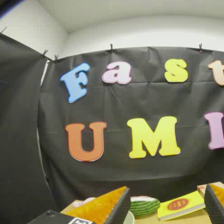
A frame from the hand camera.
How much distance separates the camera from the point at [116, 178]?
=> ~0.930 meters.
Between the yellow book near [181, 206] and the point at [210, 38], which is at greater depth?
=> The point at [210, 38].
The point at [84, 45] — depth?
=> ~1.531 meters.
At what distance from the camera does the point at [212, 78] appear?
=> ~0.960 meters.
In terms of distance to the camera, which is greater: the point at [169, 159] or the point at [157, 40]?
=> The point at [157, 40].
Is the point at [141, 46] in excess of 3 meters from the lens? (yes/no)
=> No.
